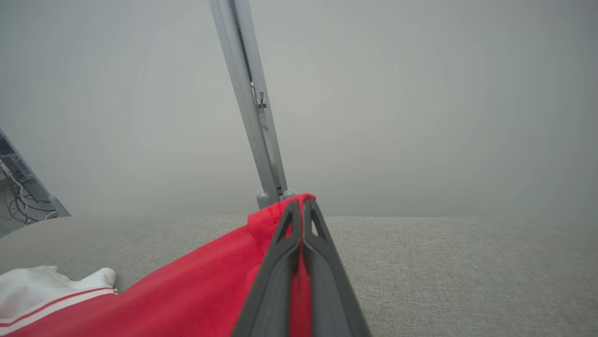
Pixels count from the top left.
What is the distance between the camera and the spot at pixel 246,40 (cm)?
The camera is 46.2 cm from the spot at pixel 246,40.

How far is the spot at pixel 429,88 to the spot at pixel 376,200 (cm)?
Roughly 27.3 cm.

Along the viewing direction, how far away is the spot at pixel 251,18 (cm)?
It's 43.8 cm away.

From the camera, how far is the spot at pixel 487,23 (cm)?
It's roughly 35.2 cm from the lens.

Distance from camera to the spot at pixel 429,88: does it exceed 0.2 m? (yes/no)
Yes

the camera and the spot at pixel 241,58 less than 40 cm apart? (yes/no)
No

